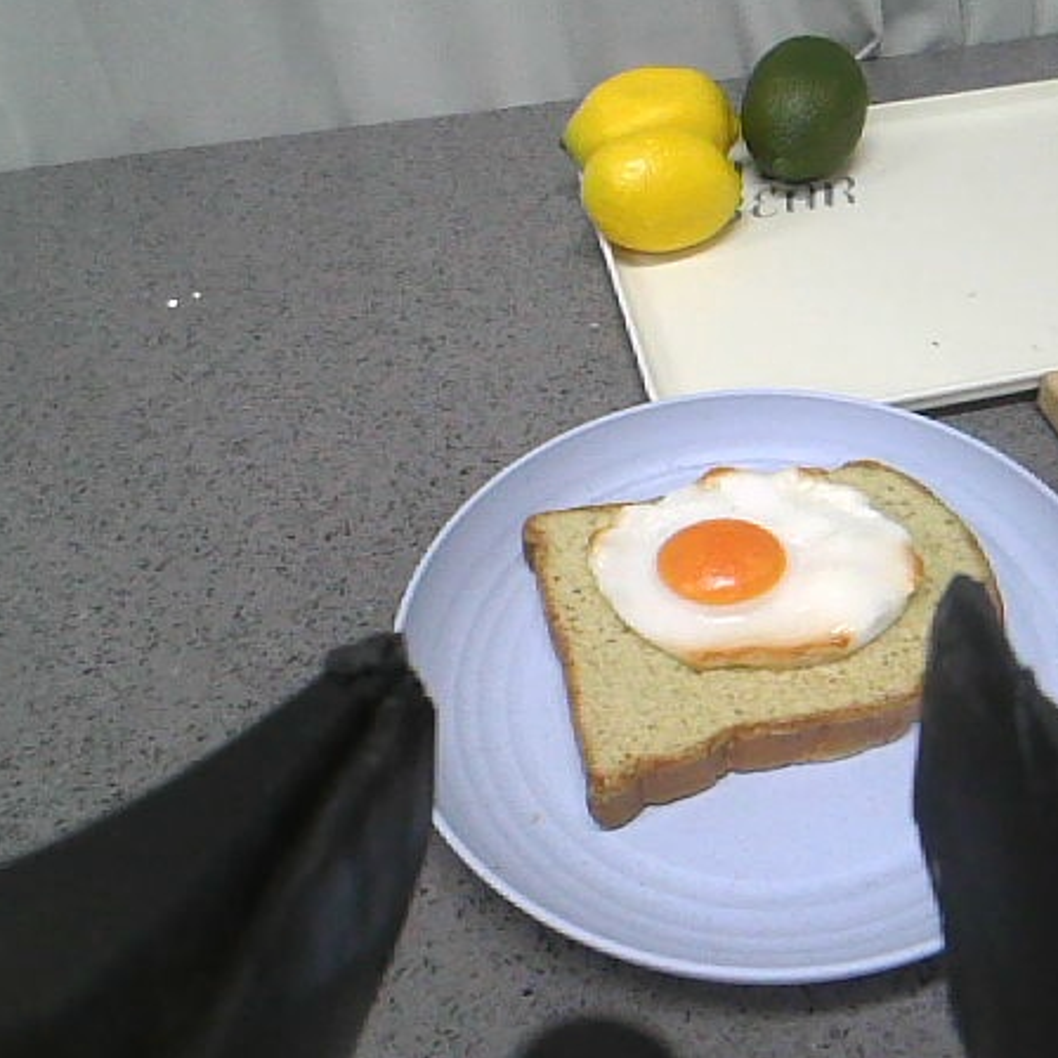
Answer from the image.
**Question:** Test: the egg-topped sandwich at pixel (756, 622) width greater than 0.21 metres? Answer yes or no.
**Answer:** no

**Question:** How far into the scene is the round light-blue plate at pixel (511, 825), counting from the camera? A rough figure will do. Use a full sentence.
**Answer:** The range from the camera to the round light-blue plate at pixel (511, 825) is 32 centimetres.

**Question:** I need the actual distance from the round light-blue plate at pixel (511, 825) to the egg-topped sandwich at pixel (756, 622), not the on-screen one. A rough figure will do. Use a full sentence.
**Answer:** The 3D distance between the round light-blue plate at pixel (511, 825) and the egg-topped sandwich at pixel (756, 622) comes to 9 centimetres.

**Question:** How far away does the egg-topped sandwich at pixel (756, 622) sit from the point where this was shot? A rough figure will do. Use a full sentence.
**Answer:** From the lens, the egg-topped sandwich at pixel (756, 622) is about 35 centimetres away.

